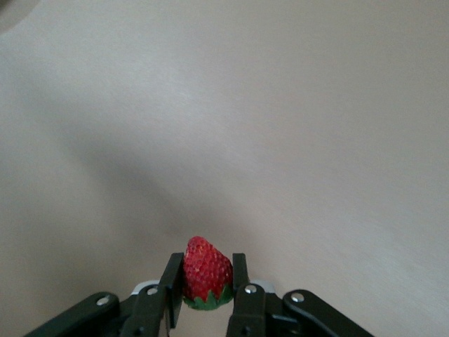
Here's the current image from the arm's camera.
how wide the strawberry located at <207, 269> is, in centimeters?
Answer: 2.5 cm.
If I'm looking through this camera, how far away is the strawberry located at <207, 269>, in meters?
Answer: 0.136 m.
